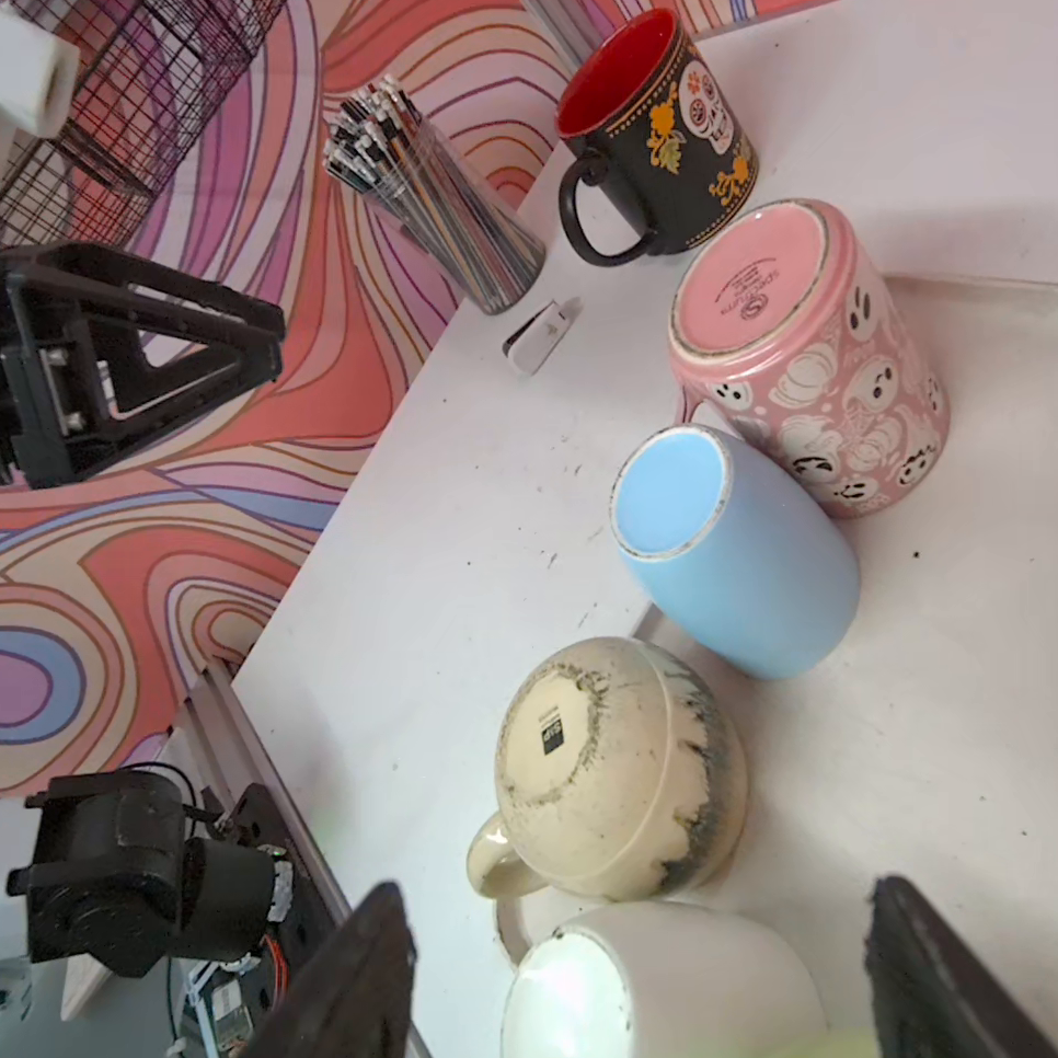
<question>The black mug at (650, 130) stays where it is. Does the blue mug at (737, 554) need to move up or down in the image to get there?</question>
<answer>up</answer>
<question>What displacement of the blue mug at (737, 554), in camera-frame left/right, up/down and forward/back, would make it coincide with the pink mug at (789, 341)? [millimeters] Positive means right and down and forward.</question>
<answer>18, -75, -6</answer>
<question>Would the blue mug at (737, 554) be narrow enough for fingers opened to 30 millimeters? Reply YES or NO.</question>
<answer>NO</answer>
